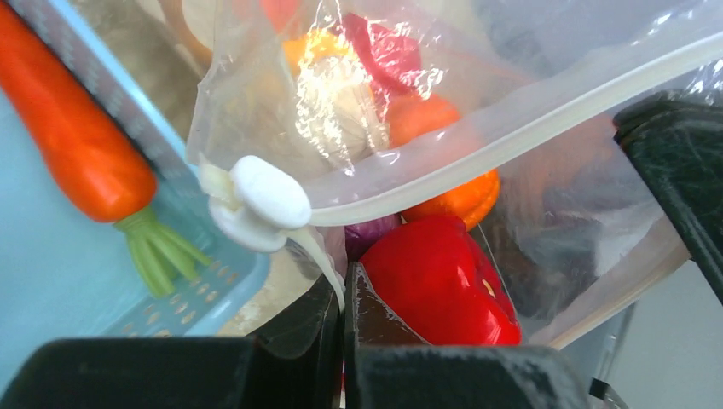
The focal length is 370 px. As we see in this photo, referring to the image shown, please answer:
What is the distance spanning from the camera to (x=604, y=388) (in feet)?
2.029

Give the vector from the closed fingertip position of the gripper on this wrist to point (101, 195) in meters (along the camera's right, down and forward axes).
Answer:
(-0.131, -0.030, 0.041)

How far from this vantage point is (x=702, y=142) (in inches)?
3.01

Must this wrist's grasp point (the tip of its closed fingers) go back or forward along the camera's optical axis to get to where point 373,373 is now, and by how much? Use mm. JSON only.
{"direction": "back", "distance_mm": 117}

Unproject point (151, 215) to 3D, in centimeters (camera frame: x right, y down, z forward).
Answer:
(-12.5, 0.5, 21.2)

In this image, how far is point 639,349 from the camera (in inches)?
27.28

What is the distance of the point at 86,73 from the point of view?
0.610 ft

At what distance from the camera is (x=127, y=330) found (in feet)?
0.727

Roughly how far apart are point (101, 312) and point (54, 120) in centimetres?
11.6

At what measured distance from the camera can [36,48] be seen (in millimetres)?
183

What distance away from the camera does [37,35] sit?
0.616ft

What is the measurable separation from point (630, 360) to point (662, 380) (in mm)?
56

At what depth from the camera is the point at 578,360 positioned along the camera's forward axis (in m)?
0.602

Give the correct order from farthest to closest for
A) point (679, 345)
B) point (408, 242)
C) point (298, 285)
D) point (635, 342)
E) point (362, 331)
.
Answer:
point (635, 342) → point (679, 345) → point (298, 285) → point (408, 242) → point (362, 331)

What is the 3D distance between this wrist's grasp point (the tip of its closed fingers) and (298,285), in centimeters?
17.0

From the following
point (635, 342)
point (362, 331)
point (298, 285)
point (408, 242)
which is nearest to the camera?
point (362, 331)

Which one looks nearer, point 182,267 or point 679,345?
point 182,267

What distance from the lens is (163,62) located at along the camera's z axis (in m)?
0.239

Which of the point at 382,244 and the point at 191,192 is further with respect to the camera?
the point at 191,192

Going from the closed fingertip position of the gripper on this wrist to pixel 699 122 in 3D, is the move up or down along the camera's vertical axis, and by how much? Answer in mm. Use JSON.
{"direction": "up", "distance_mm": 42}

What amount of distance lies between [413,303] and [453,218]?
4.1 cm

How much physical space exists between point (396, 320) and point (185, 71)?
23.8 centimetres

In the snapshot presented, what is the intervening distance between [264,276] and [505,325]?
0.429 feet

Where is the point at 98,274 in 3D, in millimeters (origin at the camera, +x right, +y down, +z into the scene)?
(-163, 42, 222)

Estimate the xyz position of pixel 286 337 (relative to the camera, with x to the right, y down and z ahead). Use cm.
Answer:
(-1.6, 2.6, 7.3)

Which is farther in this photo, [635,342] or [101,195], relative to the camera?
[635,342]

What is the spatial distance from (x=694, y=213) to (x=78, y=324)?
292mm
